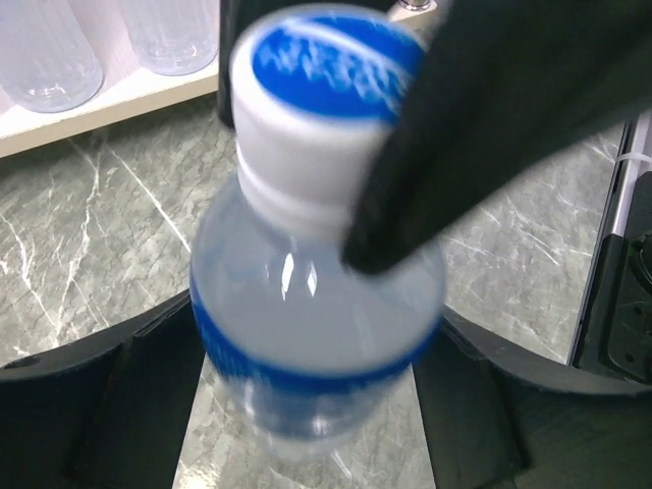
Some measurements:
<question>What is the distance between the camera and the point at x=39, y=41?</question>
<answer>9.6 in</answer>
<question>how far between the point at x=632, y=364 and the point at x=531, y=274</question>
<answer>3.5 in</answer>
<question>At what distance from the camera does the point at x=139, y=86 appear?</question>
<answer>11.7 in</answer>
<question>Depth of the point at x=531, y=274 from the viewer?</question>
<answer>12.4 in</answer>
